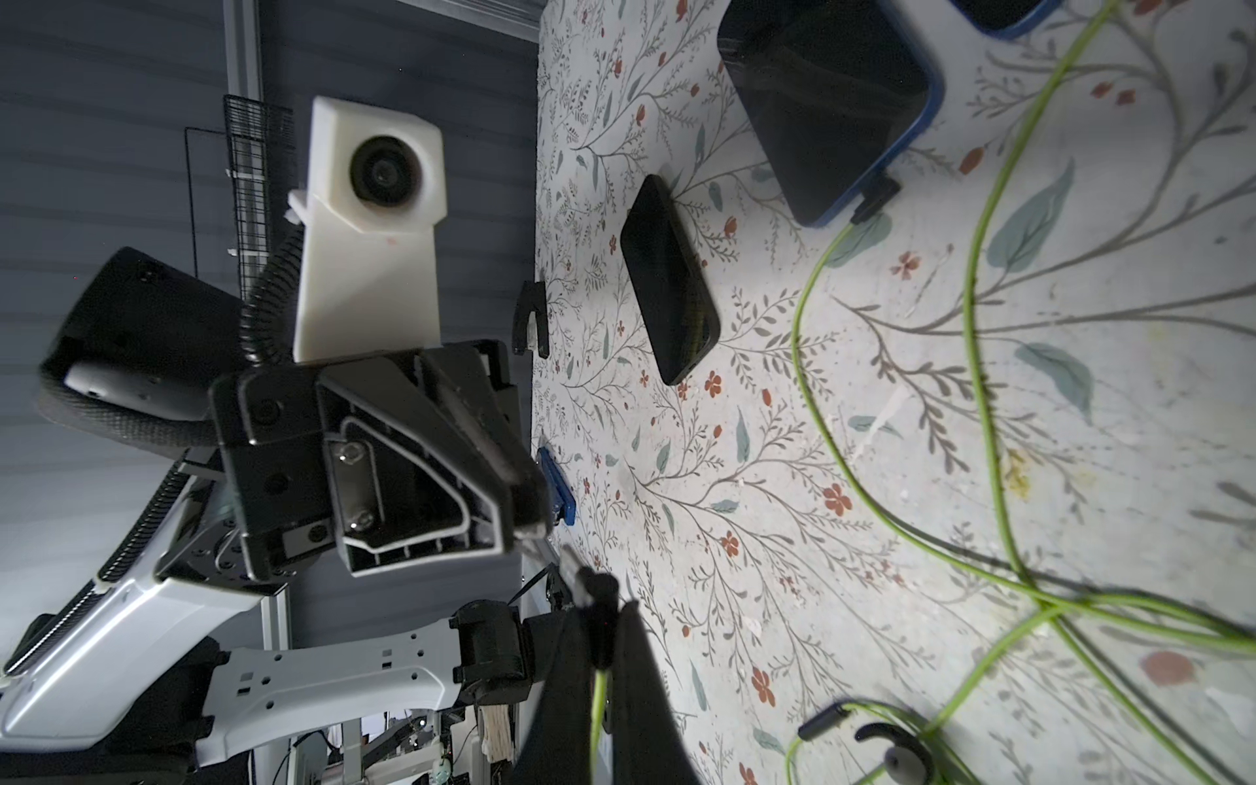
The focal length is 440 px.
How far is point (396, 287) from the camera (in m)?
0.15
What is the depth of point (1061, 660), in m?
0.14
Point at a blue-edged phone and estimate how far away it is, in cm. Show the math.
Location: (835, 77)
Opposite edges: (751, 124), (920, 48)
Apparent size = √((920 − 751)² + (124 − 48)²) = 185 px
Real size ≈ 8.4 cm
Distance from the camera = focal length × real size / apparent size = 440 × 8.4 / 185 = 20.0 cm
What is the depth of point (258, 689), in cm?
36.7
